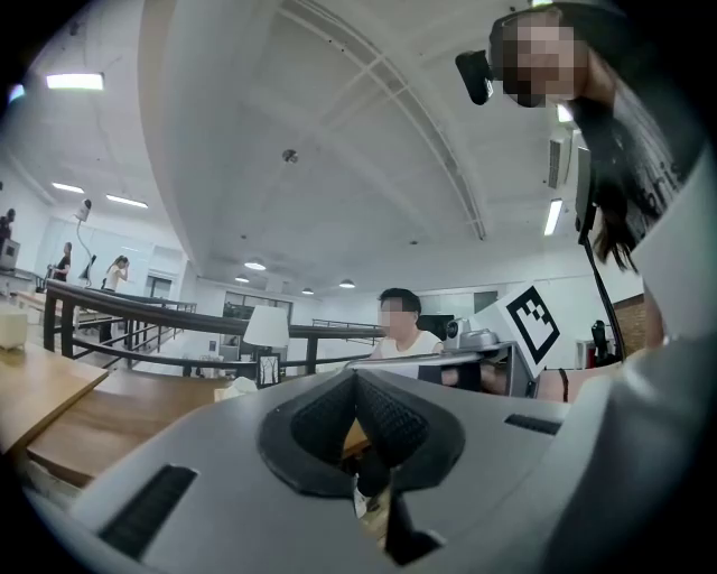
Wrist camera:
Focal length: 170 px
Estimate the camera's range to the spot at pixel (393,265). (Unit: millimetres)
5406mm.
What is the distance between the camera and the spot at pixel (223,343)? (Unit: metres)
5.484m.
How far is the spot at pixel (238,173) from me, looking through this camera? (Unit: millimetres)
2366mm.
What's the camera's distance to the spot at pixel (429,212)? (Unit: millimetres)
3305mm.
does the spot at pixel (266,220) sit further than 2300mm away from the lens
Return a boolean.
True
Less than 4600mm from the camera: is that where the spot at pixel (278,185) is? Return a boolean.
True
